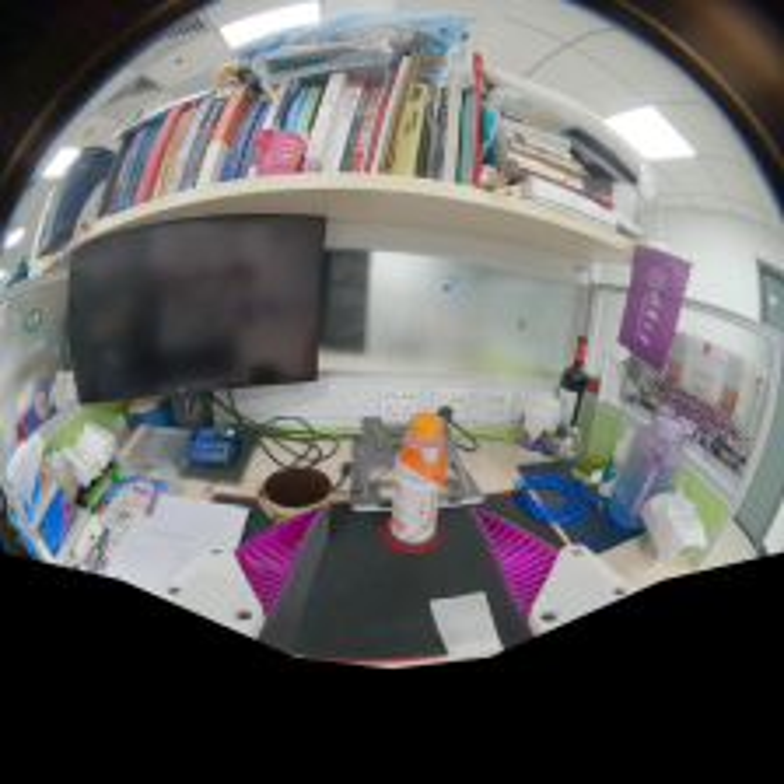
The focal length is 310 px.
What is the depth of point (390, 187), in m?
0.33
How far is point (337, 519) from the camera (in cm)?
44.8
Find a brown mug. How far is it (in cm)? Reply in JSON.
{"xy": [288, 495], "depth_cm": 40.5}
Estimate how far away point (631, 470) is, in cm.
38.7
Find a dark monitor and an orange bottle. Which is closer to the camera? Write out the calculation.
Dark monitor: pixel (225, 299), depth: about 46.2 cm
Orange bottle: pixel (421, 470), depth: about 35.6 cm
Depths: 35.6 < 46.2
Answer: orange bottle
